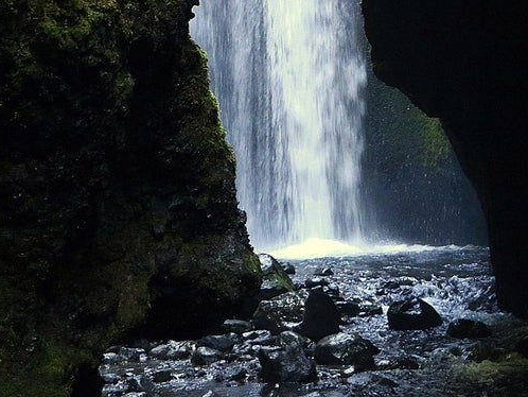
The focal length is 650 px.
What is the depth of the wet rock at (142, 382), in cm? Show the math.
Edges: (126, 383), (154, 384)
True size ≈ 32.1 cm
Size in pixels = sqrt((154 - 126)^2 + (384 - 383)^2) = 28 px
Depth = focal length * true size / size in pixels = 650 * 32.1 / 28 = 745.2 cm
